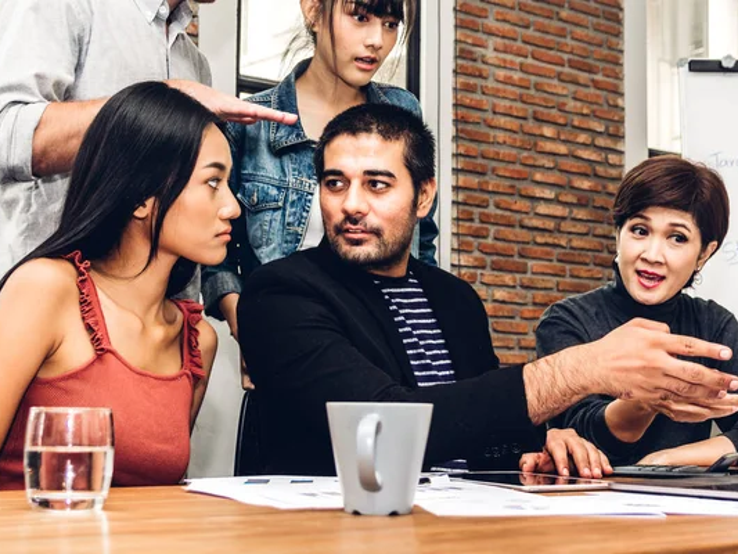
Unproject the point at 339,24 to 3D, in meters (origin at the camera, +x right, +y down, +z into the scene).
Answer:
(-0.07, -0.57, 2.35)

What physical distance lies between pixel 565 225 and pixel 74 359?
3881 mm

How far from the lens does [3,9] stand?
187cm

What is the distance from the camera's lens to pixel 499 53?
4926mm

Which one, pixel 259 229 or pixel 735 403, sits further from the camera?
pixel 259 229

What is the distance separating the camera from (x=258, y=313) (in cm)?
167

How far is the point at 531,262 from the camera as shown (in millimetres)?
4978

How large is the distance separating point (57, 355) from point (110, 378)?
82mm

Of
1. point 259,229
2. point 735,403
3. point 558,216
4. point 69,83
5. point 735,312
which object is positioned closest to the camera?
point 735,403

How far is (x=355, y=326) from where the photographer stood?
1686 millimetres

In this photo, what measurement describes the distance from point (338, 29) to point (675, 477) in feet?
4.63

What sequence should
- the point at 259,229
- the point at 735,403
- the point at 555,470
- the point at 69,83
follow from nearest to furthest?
the point at 735,403, the point at 555,470, the point at 69,83, the point at 259,229

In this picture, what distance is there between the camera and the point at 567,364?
4.16ft

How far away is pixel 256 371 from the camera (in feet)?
5.45

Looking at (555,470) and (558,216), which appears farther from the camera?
(558,216)

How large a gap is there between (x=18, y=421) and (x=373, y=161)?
81 centimetres

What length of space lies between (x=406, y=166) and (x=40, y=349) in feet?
2.76

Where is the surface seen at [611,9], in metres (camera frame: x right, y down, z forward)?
(1.23, -1.36, 5.31)

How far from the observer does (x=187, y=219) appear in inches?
66.4

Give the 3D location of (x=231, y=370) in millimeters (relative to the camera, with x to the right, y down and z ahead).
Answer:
(-509, 347, 3896)

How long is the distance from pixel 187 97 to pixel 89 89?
1.10ft

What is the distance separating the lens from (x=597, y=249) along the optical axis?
522 cm

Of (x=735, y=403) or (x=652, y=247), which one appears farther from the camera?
(x=652, y=247)
